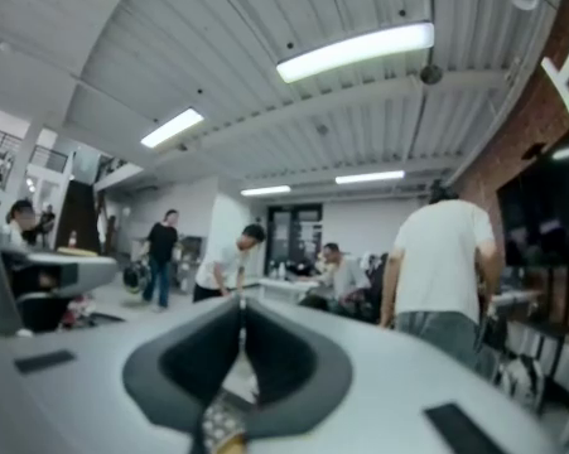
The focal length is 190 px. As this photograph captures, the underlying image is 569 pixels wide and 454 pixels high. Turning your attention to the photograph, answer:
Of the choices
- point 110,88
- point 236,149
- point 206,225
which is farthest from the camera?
point 206,225

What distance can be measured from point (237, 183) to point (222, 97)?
116.04 inches

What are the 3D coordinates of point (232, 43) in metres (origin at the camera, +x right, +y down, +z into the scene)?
(-0.383, -1.647, 1.198)

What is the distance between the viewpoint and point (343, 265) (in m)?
2.230

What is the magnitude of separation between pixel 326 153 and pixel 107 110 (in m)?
3.676

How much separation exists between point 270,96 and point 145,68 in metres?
1.471

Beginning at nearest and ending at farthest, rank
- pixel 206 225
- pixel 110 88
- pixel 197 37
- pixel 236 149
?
pixel 197 37 → pixel 110 88 → pixel 236 149 → pixel 206 225

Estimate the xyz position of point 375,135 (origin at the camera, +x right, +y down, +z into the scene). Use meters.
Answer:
(1.443, -1.352, 2.668)

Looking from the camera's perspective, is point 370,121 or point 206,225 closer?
point 370,121

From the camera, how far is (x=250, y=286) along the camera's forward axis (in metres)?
5.427

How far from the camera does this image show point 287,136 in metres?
2.787

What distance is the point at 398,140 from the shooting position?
2.751 m

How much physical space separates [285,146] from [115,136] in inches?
125.23

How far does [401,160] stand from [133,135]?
4933 mm

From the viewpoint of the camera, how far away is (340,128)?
8.339 feet

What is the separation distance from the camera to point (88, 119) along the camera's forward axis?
1721 mm

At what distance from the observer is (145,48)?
1.016 meters

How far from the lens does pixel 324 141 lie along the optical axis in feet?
9.610

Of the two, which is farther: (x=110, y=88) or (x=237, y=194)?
(x=237, y=194)

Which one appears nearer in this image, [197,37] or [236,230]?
[197,37]

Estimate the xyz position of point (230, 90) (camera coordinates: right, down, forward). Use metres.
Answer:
(-0.567, -1.576, 1.776)

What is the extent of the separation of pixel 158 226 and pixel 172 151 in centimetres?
155.7

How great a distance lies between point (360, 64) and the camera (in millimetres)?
1473
